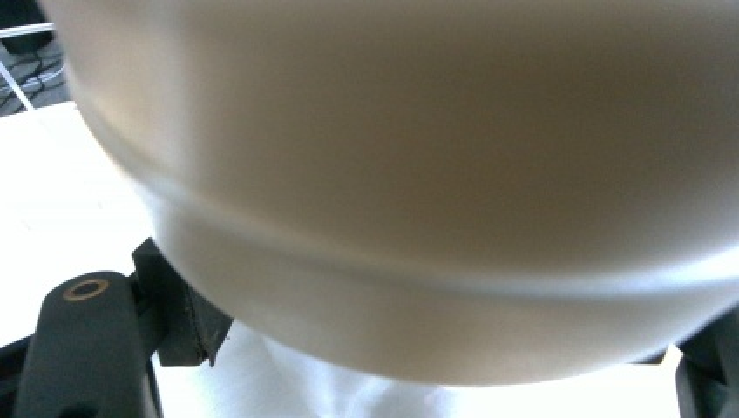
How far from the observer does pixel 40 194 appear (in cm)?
17.8

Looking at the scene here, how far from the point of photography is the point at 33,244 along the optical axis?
15.9cm

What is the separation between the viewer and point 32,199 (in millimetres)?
176

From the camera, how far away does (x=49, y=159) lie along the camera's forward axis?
19.4 centimetres

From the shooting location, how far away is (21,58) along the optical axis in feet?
4.274

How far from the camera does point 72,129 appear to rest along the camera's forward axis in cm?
21.0

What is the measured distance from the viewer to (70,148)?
0.200m

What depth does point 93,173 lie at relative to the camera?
18.8 cm

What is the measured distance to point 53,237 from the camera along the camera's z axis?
162mm
